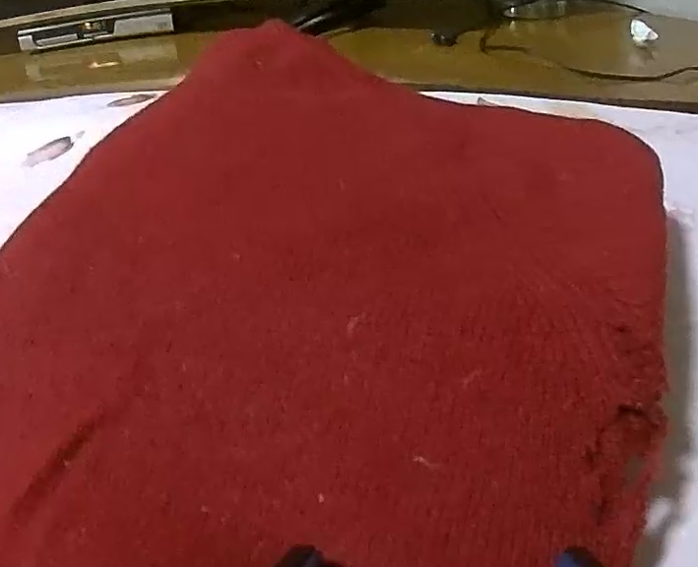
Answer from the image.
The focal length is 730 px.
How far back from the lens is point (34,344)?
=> Roughly 0.214 m from the viewpoint.
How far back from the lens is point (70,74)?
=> Roughly 0.935 m from the viewpoint.
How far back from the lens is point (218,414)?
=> Roughly 0.173 m from the viewpoint.
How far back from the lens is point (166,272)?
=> Roughly 0.215 m from the viewpoint.
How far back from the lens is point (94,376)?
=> Roughly 0.196 m from the viewpoint.
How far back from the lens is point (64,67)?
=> Roughly 0.970 m from the viewpoint.
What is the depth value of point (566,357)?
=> The depth is 0.183 m.
